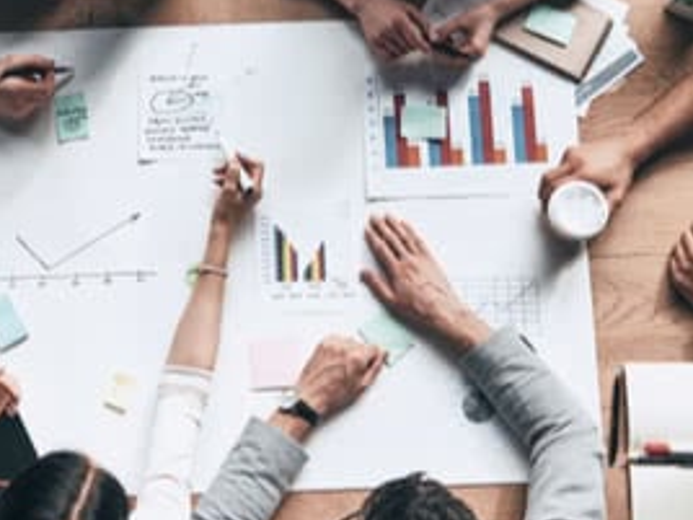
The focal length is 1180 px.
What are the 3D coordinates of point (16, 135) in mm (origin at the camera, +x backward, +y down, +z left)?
(-1749, -187, 499)

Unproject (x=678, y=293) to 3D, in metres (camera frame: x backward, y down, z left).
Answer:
(-1.76, 0.05, -0.48)

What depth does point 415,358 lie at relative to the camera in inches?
68.5

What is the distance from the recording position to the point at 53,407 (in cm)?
169

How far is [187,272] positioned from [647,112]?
0.72 meters

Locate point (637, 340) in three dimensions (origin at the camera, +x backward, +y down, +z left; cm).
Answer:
(-176, 11, -42)

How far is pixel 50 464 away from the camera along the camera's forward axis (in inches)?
58.8

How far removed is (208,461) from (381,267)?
1.24ft

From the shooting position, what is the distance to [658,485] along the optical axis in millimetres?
1719

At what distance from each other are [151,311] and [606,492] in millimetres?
697

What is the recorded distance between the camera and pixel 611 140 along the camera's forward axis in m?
1.78

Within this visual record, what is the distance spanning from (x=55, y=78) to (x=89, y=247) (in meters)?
0.26

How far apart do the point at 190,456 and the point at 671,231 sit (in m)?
0.78

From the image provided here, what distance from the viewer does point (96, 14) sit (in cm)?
179

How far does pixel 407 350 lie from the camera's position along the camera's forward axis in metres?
1.74

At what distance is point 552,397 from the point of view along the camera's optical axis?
1666mm

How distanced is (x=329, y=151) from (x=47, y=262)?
451mm

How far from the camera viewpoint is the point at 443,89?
71.5 inches
